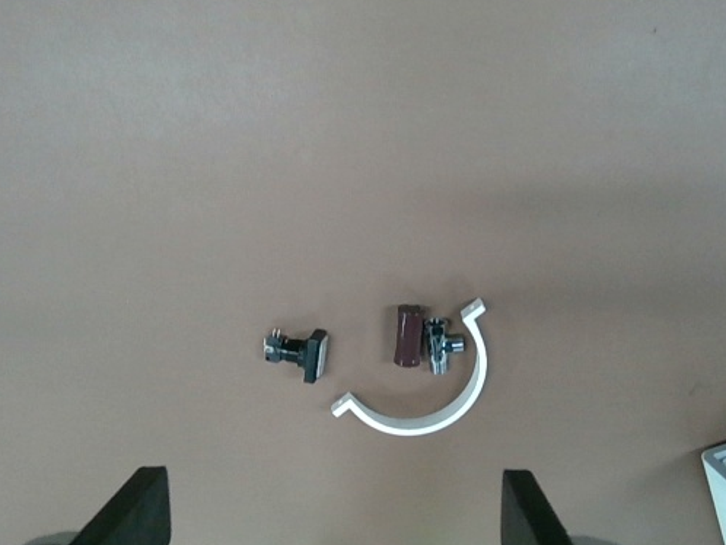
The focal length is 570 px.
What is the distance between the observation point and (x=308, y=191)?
1.865ft

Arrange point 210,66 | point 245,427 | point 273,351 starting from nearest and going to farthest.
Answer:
1. point 210,66
2. point 273,351
3. point 245,427

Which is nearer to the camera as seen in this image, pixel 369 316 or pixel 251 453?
pixel 369 316

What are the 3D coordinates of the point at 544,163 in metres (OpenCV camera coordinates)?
(0.180, -0.108, 0.561)

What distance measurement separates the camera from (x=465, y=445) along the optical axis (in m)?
0.638

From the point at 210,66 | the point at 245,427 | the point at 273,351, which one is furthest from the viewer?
the point at 245,427

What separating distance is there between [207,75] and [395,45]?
0.180 metres

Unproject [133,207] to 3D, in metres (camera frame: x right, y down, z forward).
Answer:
(-0.231, -0.065, 0.572)

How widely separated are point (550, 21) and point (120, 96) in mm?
413

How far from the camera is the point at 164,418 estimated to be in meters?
0.630

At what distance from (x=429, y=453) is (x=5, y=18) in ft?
2.009

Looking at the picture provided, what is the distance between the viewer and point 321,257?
1.919ft

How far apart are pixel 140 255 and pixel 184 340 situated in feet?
0.328

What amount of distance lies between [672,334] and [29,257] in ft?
2.251

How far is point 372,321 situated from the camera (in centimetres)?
60.2

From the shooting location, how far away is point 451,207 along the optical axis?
0.572 metres

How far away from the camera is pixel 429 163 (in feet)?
1.843

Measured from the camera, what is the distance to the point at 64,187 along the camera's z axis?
0.567 metres

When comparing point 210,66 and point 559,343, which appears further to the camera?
point 559,343

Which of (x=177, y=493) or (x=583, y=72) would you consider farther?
(x=177, y=493)

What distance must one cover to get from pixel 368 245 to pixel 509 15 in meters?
0.255

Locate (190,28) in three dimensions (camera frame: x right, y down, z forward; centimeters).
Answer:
(-16.1, -22.7, 53.1)

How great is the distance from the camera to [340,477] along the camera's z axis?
648 mm
